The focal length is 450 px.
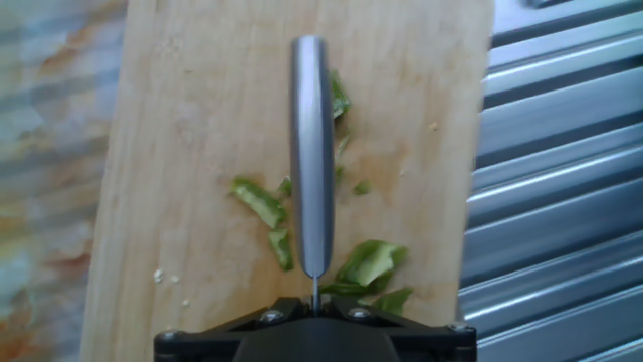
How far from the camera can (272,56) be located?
0.29m

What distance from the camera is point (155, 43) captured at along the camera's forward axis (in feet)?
0.93

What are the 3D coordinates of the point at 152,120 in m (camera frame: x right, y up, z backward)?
(-0.107, 0.035, -0.284)

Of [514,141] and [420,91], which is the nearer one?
[420,91]

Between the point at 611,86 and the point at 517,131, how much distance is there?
0.08 m

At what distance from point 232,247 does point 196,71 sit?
0.11 meters

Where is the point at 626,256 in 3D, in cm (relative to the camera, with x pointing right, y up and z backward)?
(22.3, -5.9, -33.7)

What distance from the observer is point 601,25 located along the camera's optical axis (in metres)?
0.33

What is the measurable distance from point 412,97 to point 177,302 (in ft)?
0.66

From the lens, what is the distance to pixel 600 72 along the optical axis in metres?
0.34

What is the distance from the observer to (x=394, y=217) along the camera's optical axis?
0.979ft

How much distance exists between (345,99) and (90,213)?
179mm

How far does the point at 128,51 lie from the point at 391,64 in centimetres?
16.6

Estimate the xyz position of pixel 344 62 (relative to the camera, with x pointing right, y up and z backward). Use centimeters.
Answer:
(1.3, 7.4, -29.6)

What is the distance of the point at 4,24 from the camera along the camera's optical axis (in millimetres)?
290

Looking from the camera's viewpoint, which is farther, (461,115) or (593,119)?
(593,119)

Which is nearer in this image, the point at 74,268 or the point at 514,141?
the point at 74,268

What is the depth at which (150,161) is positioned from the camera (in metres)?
0.28

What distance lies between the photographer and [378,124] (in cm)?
29.8

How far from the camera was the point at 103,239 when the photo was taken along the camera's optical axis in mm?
281

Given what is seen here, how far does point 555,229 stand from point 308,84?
25.6 centimetres
